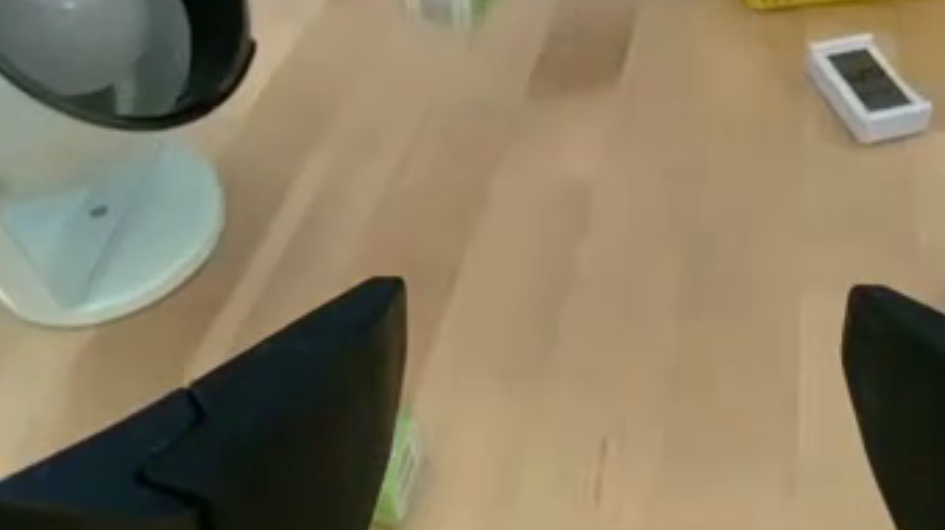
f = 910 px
Which side of the gripper, from the camera's view, would an incorrect description put the white lamp-like fixture on, right or left?
right
To approach the white lamp-like fixture from its side facing away from the gripper, should you come in from the left or right, in the camera's view?
left
